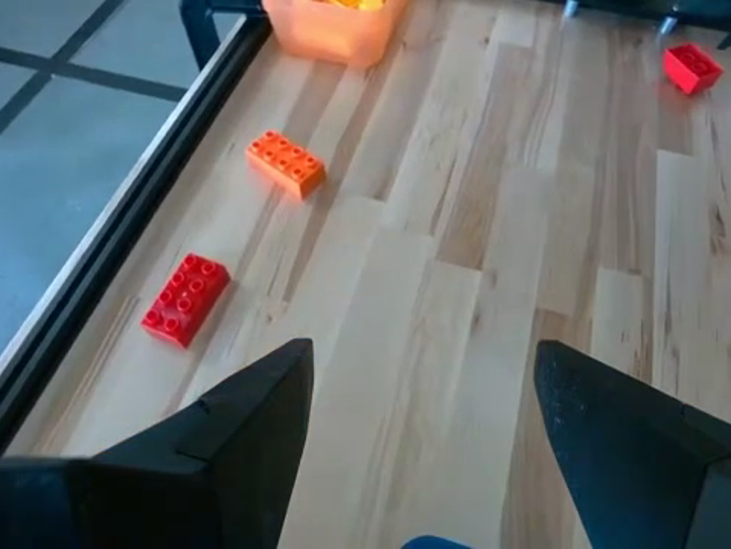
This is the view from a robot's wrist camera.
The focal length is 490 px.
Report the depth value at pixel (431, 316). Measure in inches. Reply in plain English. That's 14.2 inches.
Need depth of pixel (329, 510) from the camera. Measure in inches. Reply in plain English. The depth is 11.7 inches.
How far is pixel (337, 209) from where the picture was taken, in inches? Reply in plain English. About 16.2 inches from the camera.
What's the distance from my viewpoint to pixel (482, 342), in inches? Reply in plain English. It's about 13.7 inches away.
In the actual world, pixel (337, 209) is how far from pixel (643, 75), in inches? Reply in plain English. Around 13.6 inches.
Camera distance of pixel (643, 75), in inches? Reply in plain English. 19.0 inches from the camera.
